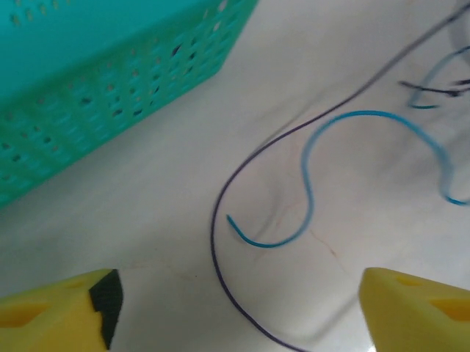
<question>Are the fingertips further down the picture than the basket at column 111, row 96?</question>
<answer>Yes.</answer>
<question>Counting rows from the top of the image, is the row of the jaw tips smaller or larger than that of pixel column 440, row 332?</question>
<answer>The row number is smaller for the jaw tips.</answer>
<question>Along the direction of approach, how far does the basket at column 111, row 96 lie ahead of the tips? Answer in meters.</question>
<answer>0.049 m or so.</answer>
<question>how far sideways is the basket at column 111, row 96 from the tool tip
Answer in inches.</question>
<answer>About 2.1 in left, I think.</answer>
